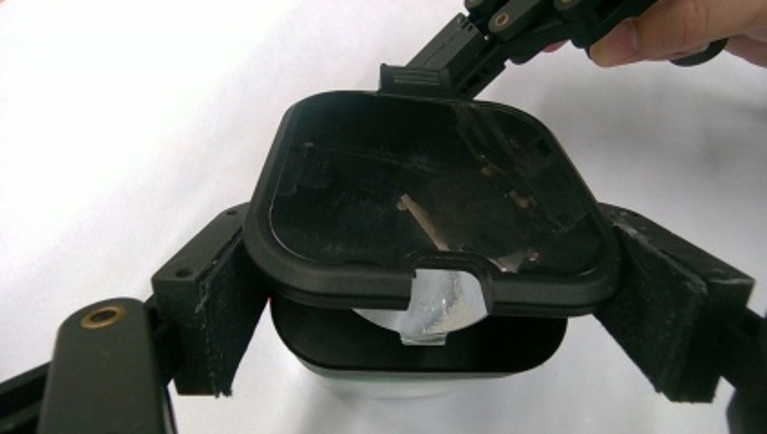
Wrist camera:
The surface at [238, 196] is 0 cm above the work surface.
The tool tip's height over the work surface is 7 cm.
